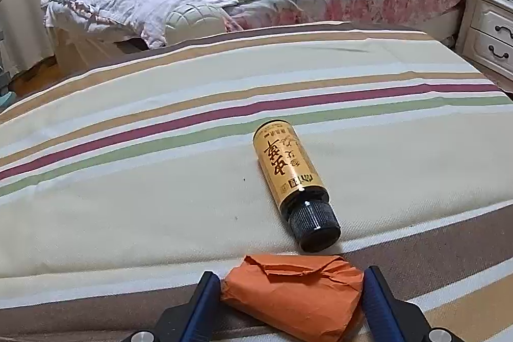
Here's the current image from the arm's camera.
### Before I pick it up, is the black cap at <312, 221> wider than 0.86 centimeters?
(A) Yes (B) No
A

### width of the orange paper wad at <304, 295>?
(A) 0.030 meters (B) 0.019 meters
A

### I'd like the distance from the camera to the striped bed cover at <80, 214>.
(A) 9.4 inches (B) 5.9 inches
B

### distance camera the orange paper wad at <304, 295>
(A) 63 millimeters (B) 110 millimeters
B

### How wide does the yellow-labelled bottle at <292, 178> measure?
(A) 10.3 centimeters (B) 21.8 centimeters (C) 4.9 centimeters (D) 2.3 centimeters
D

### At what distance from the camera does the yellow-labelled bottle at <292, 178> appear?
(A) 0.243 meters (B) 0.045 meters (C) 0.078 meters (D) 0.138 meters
D

